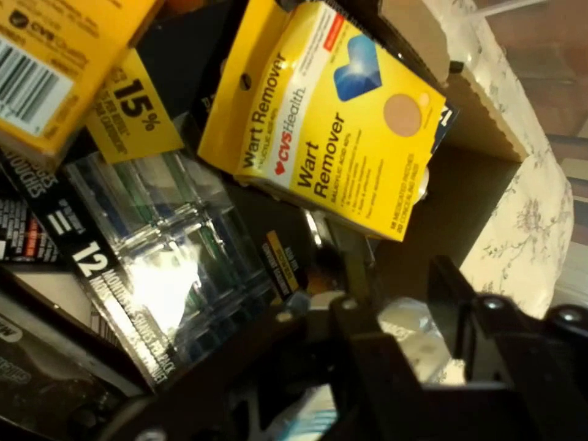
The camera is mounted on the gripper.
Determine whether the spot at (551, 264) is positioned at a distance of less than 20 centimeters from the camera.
no
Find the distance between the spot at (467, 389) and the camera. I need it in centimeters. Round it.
It's roughly 9 centimeters from the lens.
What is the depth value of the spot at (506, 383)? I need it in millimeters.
The camera is 89 millimeters from the spot at (506, 383).
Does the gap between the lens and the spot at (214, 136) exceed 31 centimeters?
no
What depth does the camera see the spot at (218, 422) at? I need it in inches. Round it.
3 inches from the camera.
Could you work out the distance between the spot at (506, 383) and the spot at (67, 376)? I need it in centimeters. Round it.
About 21 centimeters.
